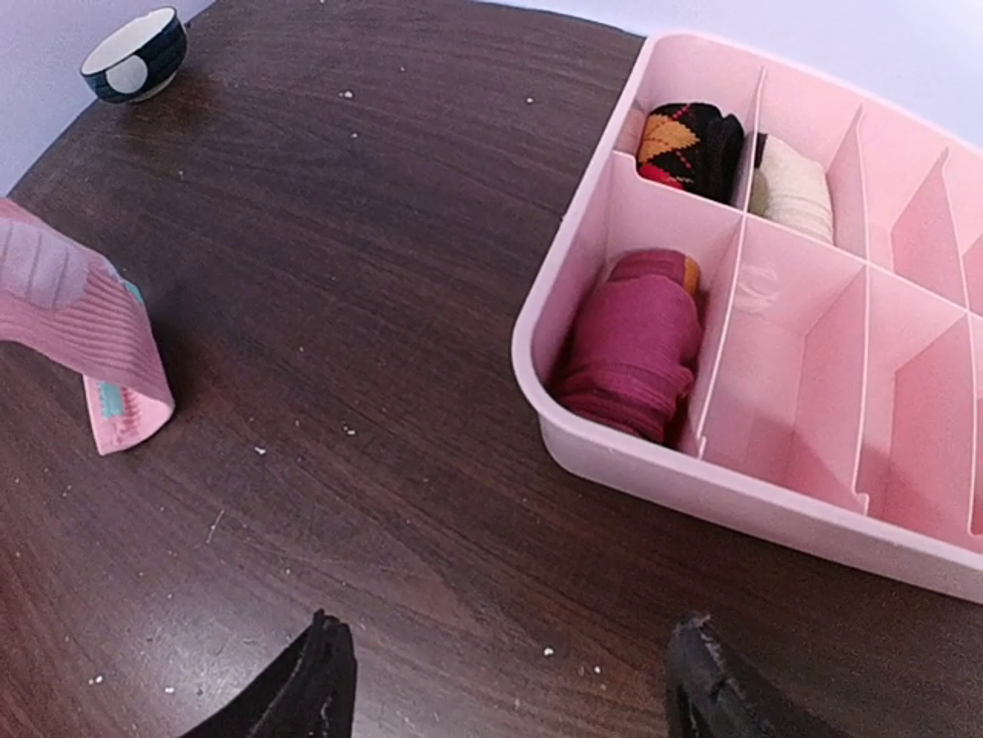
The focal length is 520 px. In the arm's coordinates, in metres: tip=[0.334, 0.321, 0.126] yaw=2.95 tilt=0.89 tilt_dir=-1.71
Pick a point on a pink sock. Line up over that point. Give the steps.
Pink sock: pixel (69, 308)
Where the gripper would land: (525, 630)
Error right in the picture ≈ -0.196 m
Error up in the picture ≈ 0.112 m
Picture right, in the arm's axes = (cos(yaw), sin(yaw)) = (cos(2.95), sin(2.95)) = (-0.982, 0.190)
Picture up, in the arm's axes = (-sin(yaw), cos(yaw)) = (-0.190, -0.982)
Move = error right × picture right + error up × picture up = -0.196 × (-0.982, 0.190) + 0.112 × (-0.190, -0.982) = (0.171, -0.147) m
New position = tip + move = (0.334, 0.321) + (0.171, -0.147) = (0.505, 0.174) m
Distance to move = √(0.171² + (-0.147)²) = 0.225 m
Already lined up (within 0.02 m)? 0.225 ≥ 0.02, so no
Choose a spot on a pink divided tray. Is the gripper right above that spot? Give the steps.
Pink divided tray: pixel (831, 446)
Where the gripper would land: (525, 630)
Error right in the picture ≈ 0.122 m
Error up in the picture ≈ 0.056 m
Picture right, in the arm's axes = (cos(yaw), sin(yaw)) = (cos(2.95), sin(2.95)) = (-0.982, 0.190)
Picture up, in the arm's axes = (-sin(yaw), cos(yaw)) = (-0.190, -0.982)
Move = error right × picture right + error up × picture up = 0.122 × (-0.982, 0.190) + 0.056 × (-0.190, -0.982) = (-0.130, -0.032) m
New position = tip + move = (0.334, 0.321) + (-0.130, -0.032) = (0.204, 0.289) m
Distance to move = √((-0.130)² + (-0.032)²) = 0.134 m
Lined up (within 0.02 m)? 0.134 ≥ 0.02, so no
